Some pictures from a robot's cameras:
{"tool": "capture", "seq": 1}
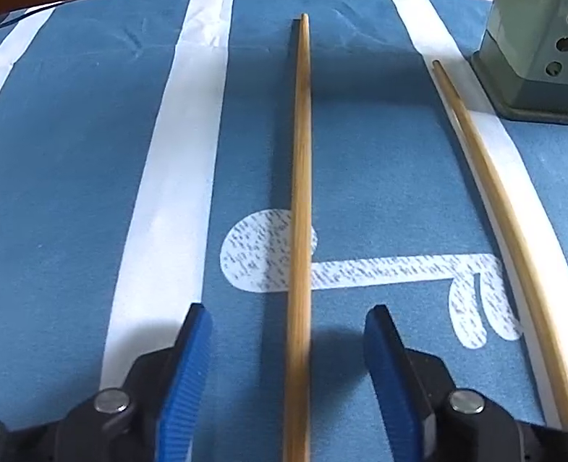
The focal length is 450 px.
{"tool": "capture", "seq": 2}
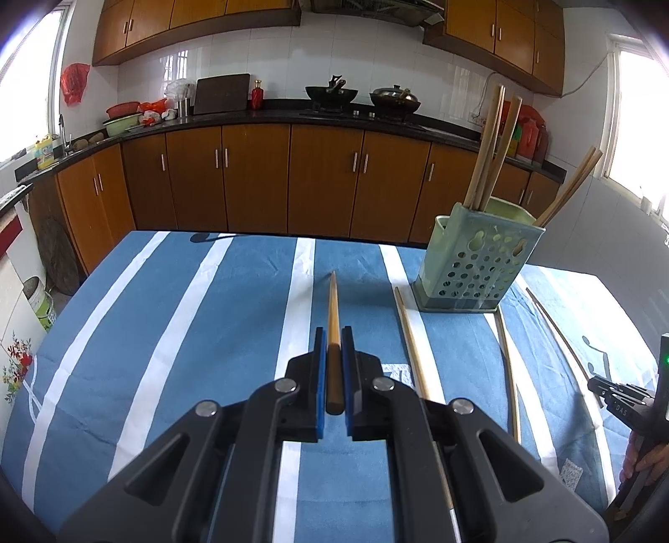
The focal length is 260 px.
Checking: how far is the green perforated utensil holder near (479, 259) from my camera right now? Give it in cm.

24.7

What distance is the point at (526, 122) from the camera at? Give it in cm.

121.2

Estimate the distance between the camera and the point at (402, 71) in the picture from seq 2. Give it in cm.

132.6

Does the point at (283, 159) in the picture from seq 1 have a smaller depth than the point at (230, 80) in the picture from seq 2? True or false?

true

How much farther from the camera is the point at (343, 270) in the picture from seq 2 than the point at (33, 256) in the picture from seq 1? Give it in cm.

20.4

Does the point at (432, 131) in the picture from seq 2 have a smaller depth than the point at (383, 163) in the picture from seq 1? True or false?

false

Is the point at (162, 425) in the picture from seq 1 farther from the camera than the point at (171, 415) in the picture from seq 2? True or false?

false

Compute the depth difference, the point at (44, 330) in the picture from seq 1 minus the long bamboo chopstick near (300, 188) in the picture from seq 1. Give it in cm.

-3.3

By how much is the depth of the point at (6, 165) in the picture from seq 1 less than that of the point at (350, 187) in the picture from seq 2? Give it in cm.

116.5

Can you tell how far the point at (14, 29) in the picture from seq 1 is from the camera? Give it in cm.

24.0

